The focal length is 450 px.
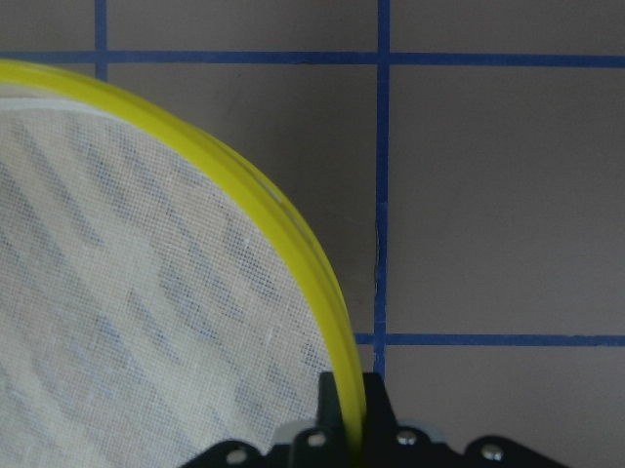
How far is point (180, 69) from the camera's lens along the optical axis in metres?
0.376

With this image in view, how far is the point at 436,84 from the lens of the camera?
0.377 m

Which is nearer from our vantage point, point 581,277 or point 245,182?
point 245,182

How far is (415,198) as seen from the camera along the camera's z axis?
0.383m

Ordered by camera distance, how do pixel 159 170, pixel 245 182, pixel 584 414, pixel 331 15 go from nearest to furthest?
pixel 245 182
pixel 159 170
pixel 331 15
pixel 584 414

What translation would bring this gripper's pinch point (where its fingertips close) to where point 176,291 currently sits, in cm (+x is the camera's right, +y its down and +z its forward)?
(-6.4, -3.7, 1.0)

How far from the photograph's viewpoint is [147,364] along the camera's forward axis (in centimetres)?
17.8

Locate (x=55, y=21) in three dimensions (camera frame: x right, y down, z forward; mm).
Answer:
(-219, -174, 373)

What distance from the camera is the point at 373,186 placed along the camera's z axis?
0.383 metres

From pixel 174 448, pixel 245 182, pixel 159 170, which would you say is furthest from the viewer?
pixel 174 448

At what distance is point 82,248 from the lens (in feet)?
0.570

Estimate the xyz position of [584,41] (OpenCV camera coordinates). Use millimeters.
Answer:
(222, -158, 374)

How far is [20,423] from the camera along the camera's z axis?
18.9 centimetres

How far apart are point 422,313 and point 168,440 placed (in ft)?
0.854

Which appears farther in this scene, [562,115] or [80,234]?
[562,115]

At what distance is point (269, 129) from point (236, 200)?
290 mm

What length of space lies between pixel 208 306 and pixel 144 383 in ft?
0.149

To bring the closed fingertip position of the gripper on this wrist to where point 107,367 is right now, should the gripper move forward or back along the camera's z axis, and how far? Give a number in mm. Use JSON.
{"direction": "forward", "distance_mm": 23}

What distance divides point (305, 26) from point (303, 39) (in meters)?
0.010

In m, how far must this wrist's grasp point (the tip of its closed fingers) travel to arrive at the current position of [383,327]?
0.238

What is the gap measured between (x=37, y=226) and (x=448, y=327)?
0.322 metres

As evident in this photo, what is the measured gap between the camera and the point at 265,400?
0.531ft

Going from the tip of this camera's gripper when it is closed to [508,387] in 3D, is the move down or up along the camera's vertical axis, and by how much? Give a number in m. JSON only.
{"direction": "down", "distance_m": 0.078}

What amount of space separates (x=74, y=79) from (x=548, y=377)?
41.9 cm

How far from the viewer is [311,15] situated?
372 mm

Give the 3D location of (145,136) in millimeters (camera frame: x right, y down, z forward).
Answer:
(-59, -32, 153)
